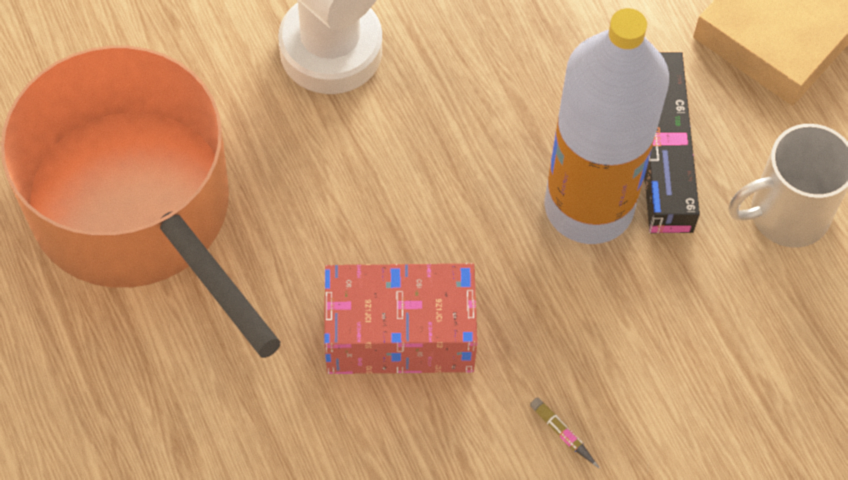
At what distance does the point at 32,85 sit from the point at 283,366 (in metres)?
0.35

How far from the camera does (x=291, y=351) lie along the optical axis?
5.274 ft

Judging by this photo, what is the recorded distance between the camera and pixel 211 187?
1.58m

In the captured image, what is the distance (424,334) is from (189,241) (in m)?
0.22

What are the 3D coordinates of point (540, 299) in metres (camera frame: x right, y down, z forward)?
(0.110, 0.056, 1.636)

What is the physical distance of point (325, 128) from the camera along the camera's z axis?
171.6 centimetres

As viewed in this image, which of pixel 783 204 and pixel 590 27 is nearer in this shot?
pixel 783 204

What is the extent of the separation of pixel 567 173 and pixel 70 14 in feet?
1.83

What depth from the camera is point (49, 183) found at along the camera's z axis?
1.68 m

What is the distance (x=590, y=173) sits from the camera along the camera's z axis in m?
1.54

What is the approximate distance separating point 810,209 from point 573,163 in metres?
0.23

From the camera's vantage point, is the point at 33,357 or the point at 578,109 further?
the point at 33,357

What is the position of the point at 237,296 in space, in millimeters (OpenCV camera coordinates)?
(-160, 48, 1484)

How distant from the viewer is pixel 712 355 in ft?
5.29

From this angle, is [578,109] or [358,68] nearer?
[578,109]

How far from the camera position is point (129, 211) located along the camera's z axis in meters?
1.67

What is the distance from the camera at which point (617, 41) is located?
4.619 feet
